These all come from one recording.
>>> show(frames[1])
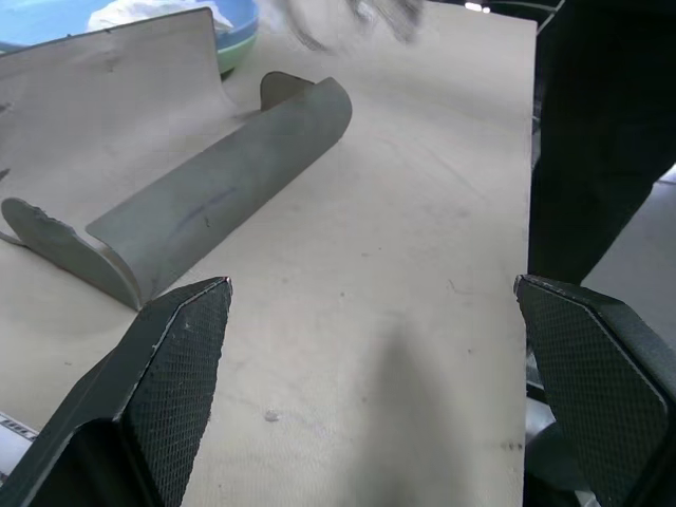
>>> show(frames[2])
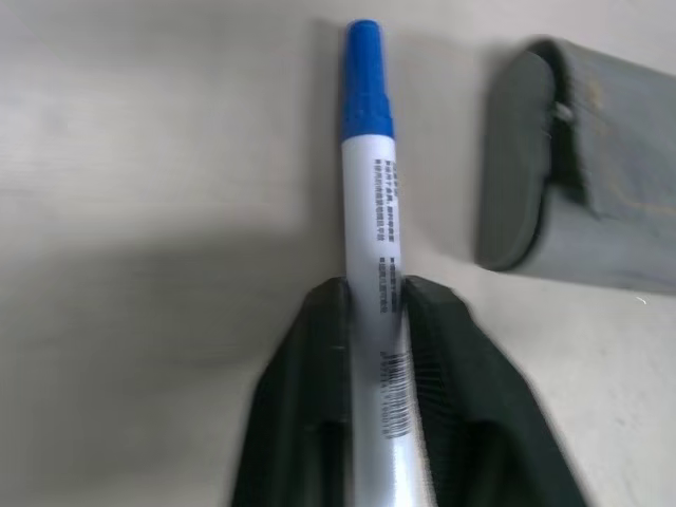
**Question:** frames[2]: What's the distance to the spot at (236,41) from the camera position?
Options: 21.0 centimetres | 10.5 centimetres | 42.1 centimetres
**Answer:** 10.5 centimetres

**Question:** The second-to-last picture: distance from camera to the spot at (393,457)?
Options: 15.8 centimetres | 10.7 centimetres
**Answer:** 10.7 centimetres

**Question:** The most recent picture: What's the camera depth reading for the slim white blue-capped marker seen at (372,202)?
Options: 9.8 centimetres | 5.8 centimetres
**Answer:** 9.8 centimetres

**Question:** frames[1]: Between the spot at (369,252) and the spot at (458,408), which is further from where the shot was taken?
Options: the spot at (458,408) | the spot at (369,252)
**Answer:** the spot at (369,252)

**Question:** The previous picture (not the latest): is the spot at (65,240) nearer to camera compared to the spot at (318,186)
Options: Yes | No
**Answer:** Yes

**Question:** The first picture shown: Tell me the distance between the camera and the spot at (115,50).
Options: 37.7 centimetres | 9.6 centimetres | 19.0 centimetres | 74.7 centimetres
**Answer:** 19.0 centimetres

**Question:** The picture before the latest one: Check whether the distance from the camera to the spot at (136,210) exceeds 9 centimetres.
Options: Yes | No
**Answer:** Yes

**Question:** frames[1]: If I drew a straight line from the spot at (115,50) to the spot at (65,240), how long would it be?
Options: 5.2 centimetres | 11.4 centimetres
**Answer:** 11.4 centimetres

